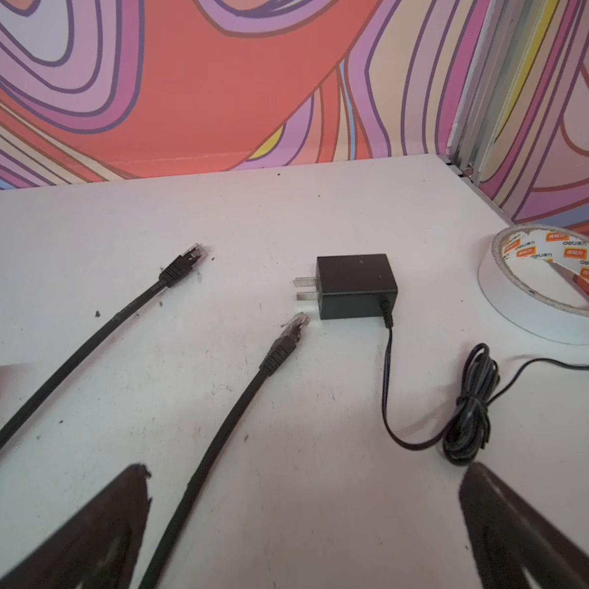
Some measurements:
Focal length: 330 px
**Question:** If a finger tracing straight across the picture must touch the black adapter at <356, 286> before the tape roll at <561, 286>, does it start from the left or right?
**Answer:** left

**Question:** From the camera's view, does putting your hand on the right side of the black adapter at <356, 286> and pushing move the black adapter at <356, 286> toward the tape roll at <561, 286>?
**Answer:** no

